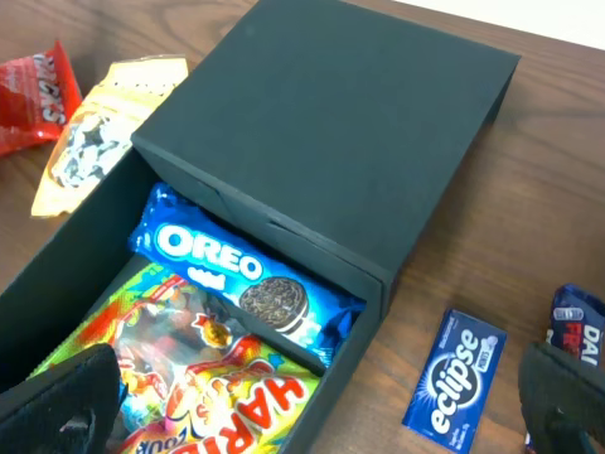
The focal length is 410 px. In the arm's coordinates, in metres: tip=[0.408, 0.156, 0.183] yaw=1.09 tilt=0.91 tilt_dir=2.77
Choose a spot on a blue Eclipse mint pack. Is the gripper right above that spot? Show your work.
Blue Eclipse mint pack: pixel (446, 405)
Spot straight below the gripper: (354, 413)
Offset right in the image ≈ 0.055 m
Offset up in the image ≈ 0.004 m
Image right, in the arm's axes = (cos(yaw), sin(yaw)) = (cos(1.09), sin(1.09)) = (0.462, 0.887)
Image up, in the arm's axes = (-sin(yaw), cos(yaw)) = (-0.887, 0.462)
Move = offset right × image right + offset up × image up = 0.055 × (0.462, 0.887) + 0.004 × (-0.887, 0.462) = (0.022, 0.051) m
Target = tip + move = (0.408, 0.156) + (0.022, 0.051) = (0.430, 0.207) m
Length of the move = √(0.022² + 0.051²) = 0.056 m
Lined up (within 0.02 m)? 0.056 ≥ 0.02, so no
